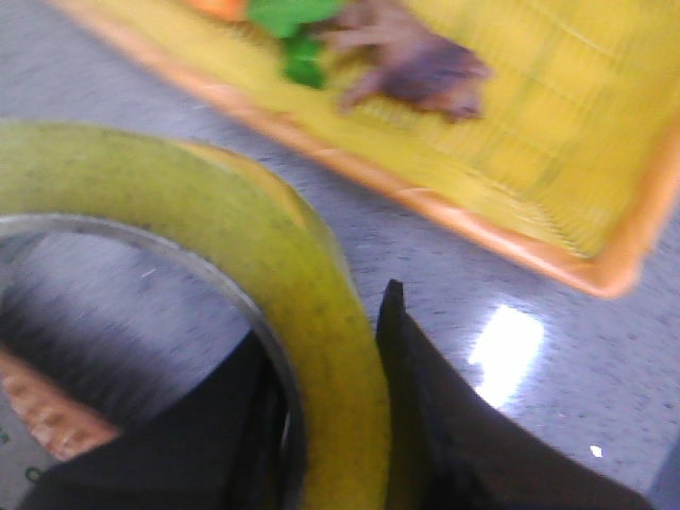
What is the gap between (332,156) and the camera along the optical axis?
8.83 inches

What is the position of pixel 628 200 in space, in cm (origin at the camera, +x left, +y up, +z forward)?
(-11.2, 1.2, 20.5)

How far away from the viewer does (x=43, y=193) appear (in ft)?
0.271

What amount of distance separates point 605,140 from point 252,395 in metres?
0.222

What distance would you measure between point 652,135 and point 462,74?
0.279 ft

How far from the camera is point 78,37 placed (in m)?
0.321

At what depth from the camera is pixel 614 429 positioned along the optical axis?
25.2 cm

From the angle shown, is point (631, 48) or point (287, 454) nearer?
point (287, 454)

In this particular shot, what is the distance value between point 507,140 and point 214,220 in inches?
8.47

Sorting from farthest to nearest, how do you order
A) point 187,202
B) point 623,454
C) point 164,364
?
point 164,364 → point 623,454 → point 187,202

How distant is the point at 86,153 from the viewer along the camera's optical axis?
0.270ft

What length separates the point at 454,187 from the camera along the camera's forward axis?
23.0cm

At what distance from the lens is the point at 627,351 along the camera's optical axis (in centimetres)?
25.6

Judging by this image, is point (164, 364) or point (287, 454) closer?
point (287, 454)

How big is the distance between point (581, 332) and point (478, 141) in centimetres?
10.8

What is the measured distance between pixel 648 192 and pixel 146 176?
0.188 metres

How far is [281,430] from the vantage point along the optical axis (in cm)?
9.5

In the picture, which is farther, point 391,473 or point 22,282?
point 22,282

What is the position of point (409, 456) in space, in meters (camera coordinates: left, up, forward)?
(-0.011, -0.036, 0.083)

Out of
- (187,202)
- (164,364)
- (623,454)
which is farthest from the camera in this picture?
(164,364)

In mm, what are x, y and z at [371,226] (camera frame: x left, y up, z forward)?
(-16, 2, 280)

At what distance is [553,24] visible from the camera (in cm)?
27.6
